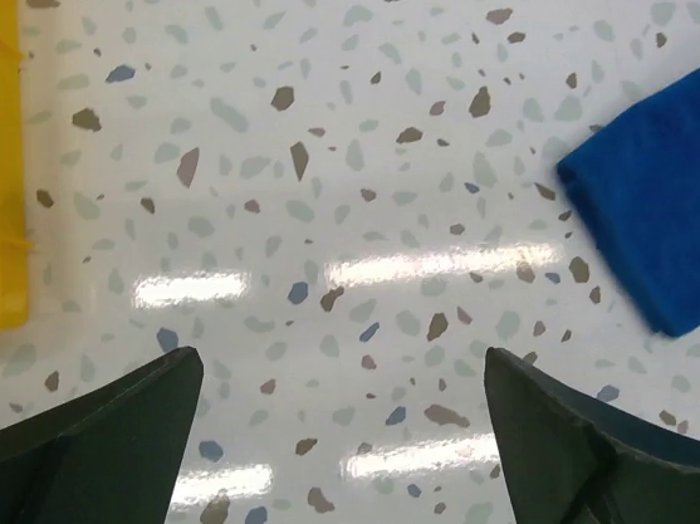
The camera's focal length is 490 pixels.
> please estimate depth for the spot at pixel <273, 311>
A rough figure will do. Answer in a sentence.
Relative to the camera, the spot at pixel <273, 311> sits at a depth of 13 inches.
> the depth at the spot at pixel <112, 49>? A rough figure will do. Answer in a sentence.
Relative to the camera, the spot at pixel <112, 49> sits at a depth of 13 inches.
> How far back from the lens is the spot at pixel <28, 69>? A rough figure will do. Answer in a sentence.
The range from the camera to the spot at pixel <28, 69> is 13 inches.
> What's the camera's distance to the spot at pixel <79, 152>? A rough figure will do. Answer in a sentence.
The range from the camera to the spot at pixel <79, 152> is 13 inches.
> Need the closer of the spot at pixel <254, 427> and the spot at pixel <520, 500> to the camera. Answer in a sentence.
Of the spot at pixel <254, 427> and the spot at pixel <520, 500>, the shallower in depth is the spot at pixel <520, 500>.
> Let me know whether the spot at pixel <391, 272> is farther from the camera than 20 inches. Return a boolean.
false
> Taking depth into account, what's the distance between the spot at pixel <112, 49> and the spot at pixel <520, 500>? A rough figure will do. Answer in a sentence.
The estimated distance from the spot at pixel <520, 500> to the spot at pixel <112, 49> is 14 inches.
> Not the pixel distance, the real one: how far is the spot at pixel <273, 311> from the spot at pixel <254, 427>? A rough figure will do. Answer in a sentence.
The 3D distance between the spot at pixel <273, 311> and the spot at pixel <254, 427> comes to 3 inches.
